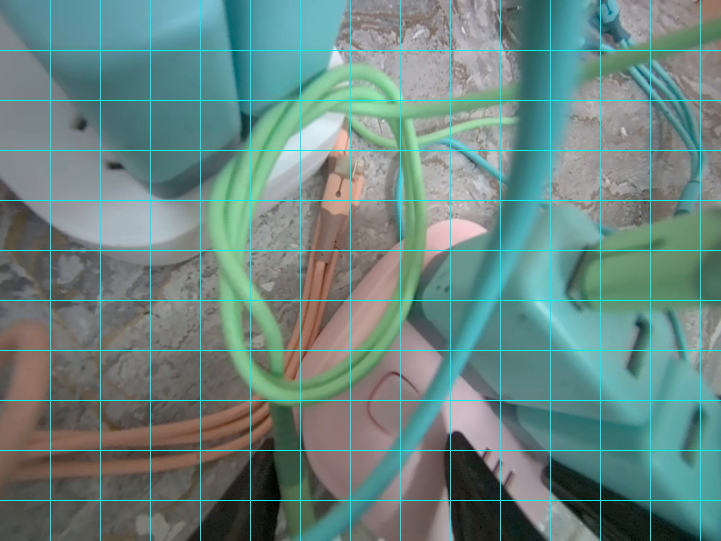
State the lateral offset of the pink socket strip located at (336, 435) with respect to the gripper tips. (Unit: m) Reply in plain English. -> Roughly 0.007 metres left.
